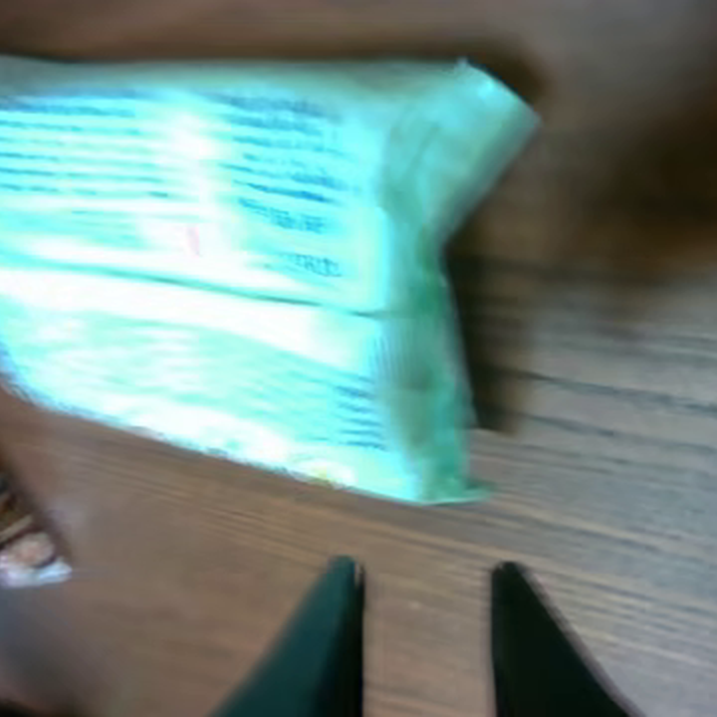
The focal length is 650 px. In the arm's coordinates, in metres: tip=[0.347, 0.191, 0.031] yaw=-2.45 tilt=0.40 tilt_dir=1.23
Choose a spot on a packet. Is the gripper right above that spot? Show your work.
Packet: pixel (196, 212)
Where the gripper would land: (519, 422)
Error right in the picture ≈ -0.050 m
Error up in the picture ≈ 0.043 m
Picture right, in the arm's axes = (cos(yaw), sin(yaw)) = (cos(-2.45), sin(-2.45)) = (-0.770, -0.638)
Picture up, in the arm's axes = (-sin(yaw), cos(yaw)) = (0.638, -0.770)
Move = error right · picture right + error up · picture up = -0.050 · (-0.770, -0.638) + 0.043 · (0.638, -0.770) = (0.066, -0.001) m
Goal = tip + move = (0.347, 0.191) + (0.066, -0.001) = (0.413, 0.190) m
Distance to move = √(0.066² + (-0.001)²) = 0.066 m
Lined up (within 0.02 m)? 0.066 ≥ 0.02, so no
